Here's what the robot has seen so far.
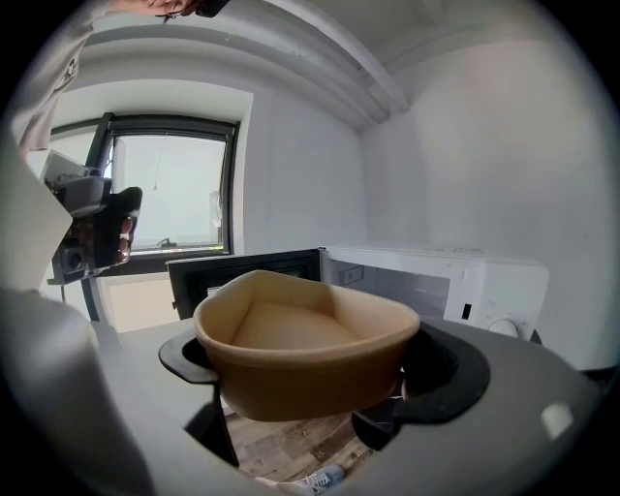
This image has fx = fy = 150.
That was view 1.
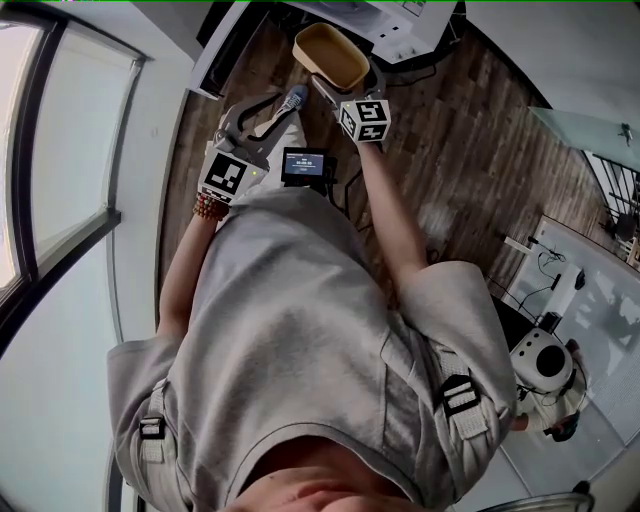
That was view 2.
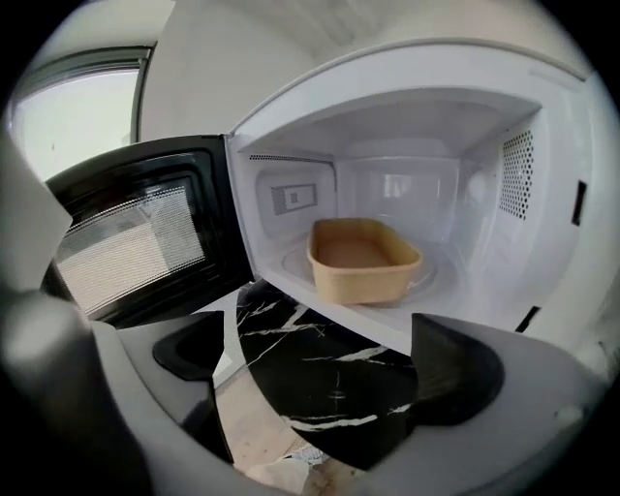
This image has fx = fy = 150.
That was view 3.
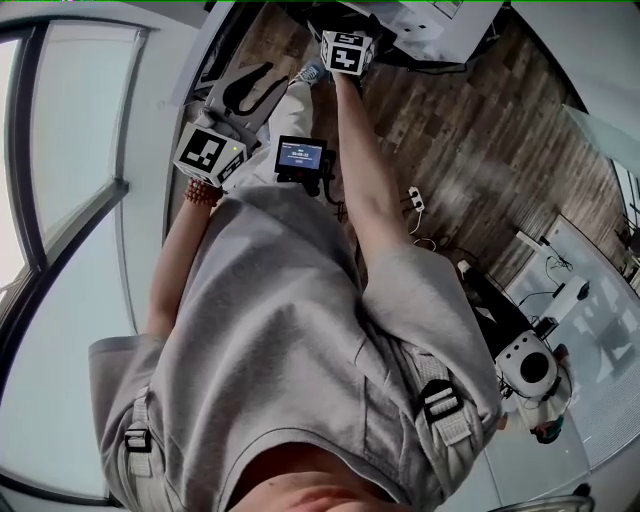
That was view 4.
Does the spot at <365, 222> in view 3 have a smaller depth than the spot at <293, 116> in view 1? yep
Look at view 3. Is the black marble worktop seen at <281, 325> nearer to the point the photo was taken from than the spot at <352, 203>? yep
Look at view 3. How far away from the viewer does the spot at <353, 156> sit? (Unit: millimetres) about 295 mm
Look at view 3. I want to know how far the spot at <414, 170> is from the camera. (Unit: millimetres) about 248 mm
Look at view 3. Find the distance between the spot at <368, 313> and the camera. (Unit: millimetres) about 130 mm
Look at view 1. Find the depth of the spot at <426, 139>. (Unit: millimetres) about 735 mm
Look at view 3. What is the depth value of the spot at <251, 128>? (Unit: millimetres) about 132 mm
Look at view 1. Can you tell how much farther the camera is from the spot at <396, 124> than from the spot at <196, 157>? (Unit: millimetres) about 161 mm
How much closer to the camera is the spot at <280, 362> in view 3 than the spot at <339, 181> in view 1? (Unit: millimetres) 880 mm
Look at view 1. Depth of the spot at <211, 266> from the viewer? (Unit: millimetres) about 254 mm
